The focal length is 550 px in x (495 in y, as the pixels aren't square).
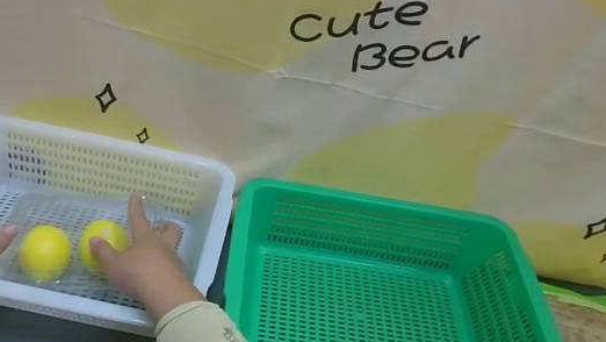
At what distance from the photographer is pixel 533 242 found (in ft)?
2.559

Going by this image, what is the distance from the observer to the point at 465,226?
74.6cm

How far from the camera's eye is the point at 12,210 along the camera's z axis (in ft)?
2.215

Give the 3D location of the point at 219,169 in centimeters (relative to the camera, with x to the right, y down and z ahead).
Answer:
(-10.7, -0.3, 69.3)

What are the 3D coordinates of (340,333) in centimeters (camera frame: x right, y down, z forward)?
(4.5, 21.8, 66.3)

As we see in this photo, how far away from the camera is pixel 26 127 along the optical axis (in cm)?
67.0

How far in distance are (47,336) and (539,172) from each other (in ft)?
2.028

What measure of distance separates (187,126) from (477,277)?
430 mm

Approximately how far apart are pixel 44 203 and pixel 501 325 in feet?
1.969

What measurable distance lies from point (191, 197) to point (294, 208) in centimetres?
13.7

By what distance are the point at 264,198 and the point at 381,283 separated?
0.205 meters

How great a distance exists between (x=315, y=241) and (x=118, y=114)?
0.317 meters

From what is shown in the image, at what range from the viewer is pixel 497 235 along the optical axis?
728 millimetres

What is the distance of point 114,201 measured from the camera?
0.740 meters

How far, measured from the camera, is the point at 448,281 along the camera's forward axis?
2.510ft

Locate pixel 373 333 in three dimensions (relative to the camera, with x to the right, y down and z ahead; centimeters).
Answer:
(8.6, 22.2, 67.9)

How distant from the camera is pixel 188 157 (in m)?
0.690

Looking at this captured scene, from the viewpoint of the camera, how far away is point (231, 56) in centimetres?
59.0
